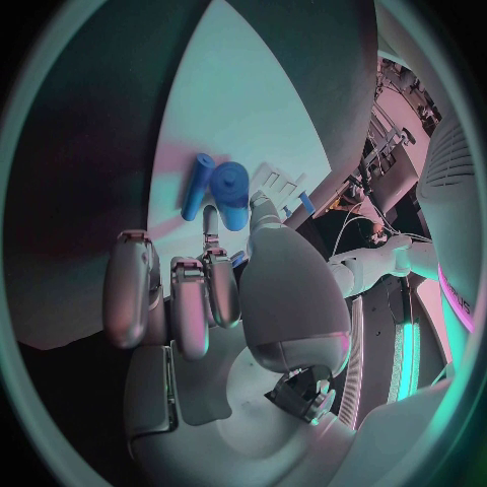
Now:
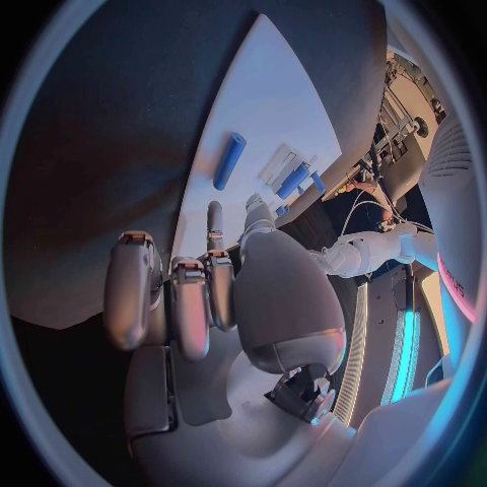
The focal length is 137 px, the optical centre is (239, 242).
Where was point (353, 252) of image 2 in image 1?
[346, 272]
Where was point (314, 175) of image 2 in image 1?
[302, 195]
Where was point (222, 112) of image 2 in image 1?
[180, 127]
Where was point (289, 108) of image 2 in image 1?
[268, 119]
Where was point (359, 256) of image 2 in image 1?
[352, 275]
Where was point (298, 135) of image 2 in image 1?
[282, 152]
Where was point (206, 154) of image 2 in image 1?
[167, 180]
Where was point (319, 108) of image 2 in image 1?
[304, 119]
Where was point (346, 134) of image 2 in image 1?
[335, 149]
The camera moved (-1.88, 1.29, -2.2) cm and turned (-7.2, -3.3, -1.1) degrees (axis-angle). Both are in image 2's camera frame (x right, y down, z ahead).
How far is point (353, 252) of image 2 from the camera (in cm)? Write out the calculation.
Match in image 1: (346, 272)
Lens distortion: too large to triangulate
Depth by eye ≈ 32.3 cm
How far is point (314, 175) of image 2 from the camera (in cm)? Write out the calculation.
Match in image 1: (302, 195)
Lens distortion: too large to triangulate
Depth by eye ≈ 27.1 cm
